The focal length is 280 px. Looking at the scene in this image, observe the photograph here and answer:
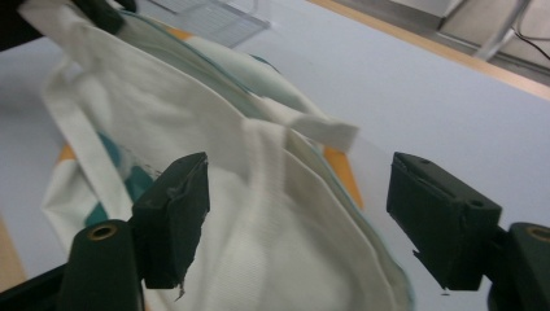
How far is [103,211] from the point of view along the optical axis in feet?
0.799

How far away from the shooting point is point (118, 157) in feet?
0.814

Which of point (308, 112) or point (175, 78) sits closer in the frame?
point (175, 78)

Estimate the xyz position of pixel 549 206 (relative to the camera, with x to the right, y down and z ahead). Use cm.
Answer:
(24.8, 4.7, 25.4)

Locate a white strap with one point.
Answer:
(305, 130)

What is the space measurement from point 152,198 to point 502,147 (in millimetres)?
350

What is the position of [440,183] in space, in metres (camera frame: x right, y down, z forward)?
(0.045, 0.008, 0.076)

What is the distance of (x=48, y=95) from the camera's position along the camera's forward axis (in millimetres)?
252

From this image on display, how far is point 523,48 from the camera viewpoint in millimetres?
1414

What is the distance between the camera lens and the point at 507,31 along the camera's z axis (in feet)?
4.404

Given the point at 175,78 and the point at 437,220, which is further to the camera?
the point at 175,78

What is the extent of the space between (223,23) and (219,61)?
208 millimetres

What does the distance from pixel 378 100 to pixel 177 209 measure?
0.315 metres

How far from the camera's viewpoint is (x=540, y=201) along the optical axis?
0.842ft

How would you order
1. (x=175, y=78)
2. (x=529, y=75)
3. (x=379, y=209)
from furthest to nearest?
(x=529, y=75) → (x=379, y=209) → (x=175, y=78)

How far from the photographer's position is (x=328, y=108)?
331mm

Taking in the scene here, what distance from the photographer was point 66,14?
0.208 metres

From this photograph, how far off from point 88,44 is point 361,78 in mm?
292
